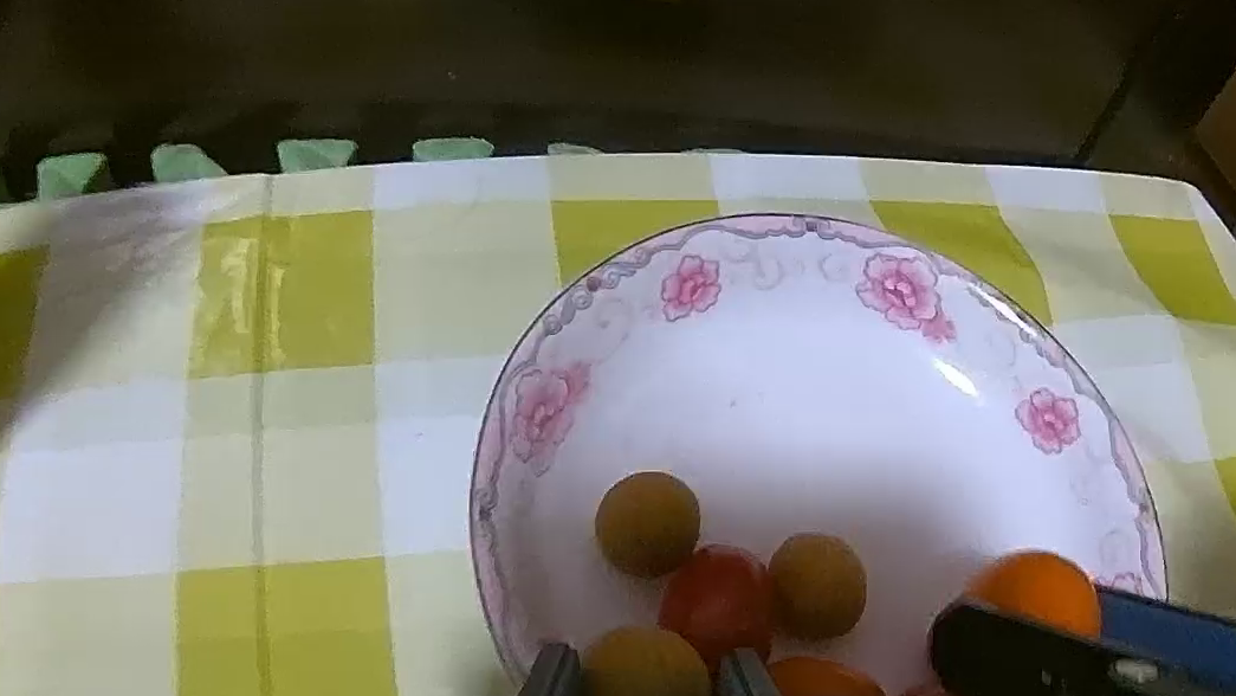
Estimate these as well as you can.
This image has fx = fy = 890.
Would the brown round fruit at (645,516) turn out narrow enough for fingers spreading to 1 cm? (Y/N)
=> N.
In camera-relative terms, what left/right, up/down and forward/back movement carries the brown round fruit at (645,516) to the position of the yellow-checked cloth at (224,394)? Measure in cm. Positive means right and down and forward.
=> -11.6, -3.1, +2.1
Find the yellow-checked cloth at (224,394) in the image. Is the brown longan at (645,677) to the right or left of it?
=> right
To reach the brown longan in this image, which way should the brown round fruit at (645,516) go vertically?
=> down
